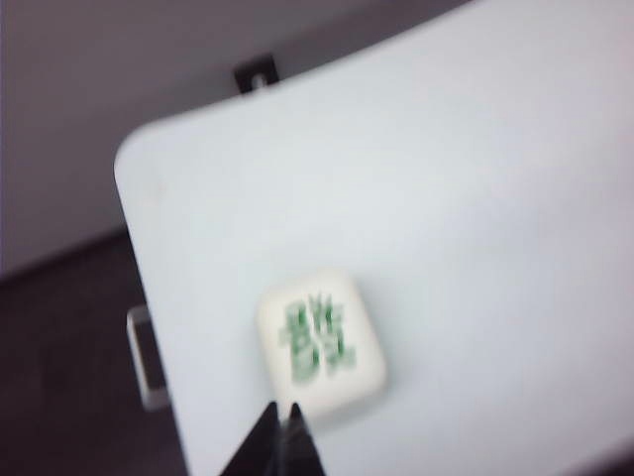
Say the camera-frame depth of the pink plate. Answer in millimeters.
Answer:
not in frame
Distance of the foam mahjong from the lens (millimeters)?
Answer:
331
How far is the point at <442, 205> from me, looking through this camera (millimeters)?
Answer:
436
